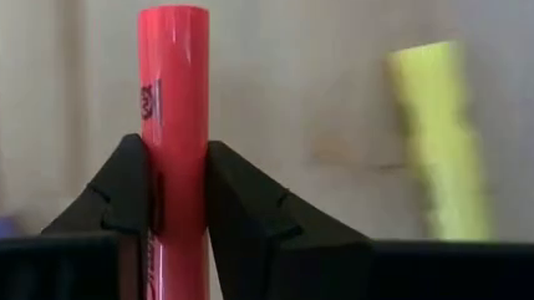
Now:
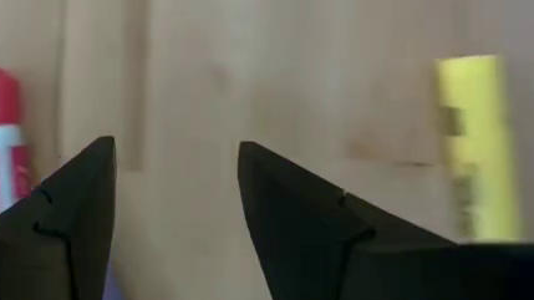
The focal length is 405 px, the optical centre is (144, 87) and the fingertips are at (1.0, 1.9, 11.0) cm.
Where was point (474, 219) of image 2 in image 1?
[434, 224]
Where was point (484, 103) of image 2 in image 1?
[440, 96]
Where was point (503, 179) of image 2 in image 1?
[466, 180]
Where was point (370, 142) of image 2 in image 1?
[334, 146]
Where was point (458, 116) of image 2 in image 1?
[416, 112]
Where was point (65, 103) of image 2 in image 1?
out of view
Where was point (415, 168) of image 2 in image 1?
[380, 173]
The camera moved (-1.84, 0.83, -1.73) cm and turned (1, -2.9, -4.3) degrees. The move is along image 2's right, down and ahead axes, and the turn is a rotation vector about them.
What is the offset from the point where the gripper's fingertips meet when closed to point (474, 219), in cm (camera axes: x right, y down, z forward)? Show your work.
Match in image 1: (434, 224)
Lens distortion: small
With the camera's turn undone = (434, 224) rotated by (-1, 2.9, 4.3) degrees = (456, 261)
Shift in y = 261 - 219 = 42 px
Pixels from centre = 261 - 87 = 174 px
Depth = (focal length × move down - pixels from centre × move ahead) / shift = (405 × 0.83 - 174 × (-1.73)) / 42 = (336.15 - (-301.02)) / 42 = 637.17 / 42 = 15.2 cm
Right of the camera ≈ 12.6 cm
Down from the camera ≈ 5.1 cm
From the fingertips = (right, down, depth) - fingertips = (12.6, 5.1, 15.2) - (1.0, 1.9, 11.0) = (11.6, 3.2, 4.2) cm
Between the fingers? no
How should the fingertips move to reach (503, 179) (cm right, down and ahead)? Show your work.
Match in image 1: (466, 180)
Lens distortion: small
With the camera's turn undone = (466, 180) rotated by (-1, 2.9, 4.3) degrees = (494, 218)
Shift in y = 218 - 179 = 39 px
Pixels from centre = 218 - 87 = 131 px
Depth = (focal length × move down - pixels from centre × move ahead) / shift = (405 × 0.83 - 131 × (-1.73)) / 39 = (336.15 - (-226.63)) / 39 = 562.78 / 39 = 14.4 cm
Right of the camera ≈ 13.0 cm
Down from the camera ≈ 3.3 cm
From the fingertips = (right, down, depth) - fingertips = (13.0, 3.3, 14.4) - (1.0, 1.9, 11.0) = (12.0, 1.4, 3.4) cm
Between the fingers? no
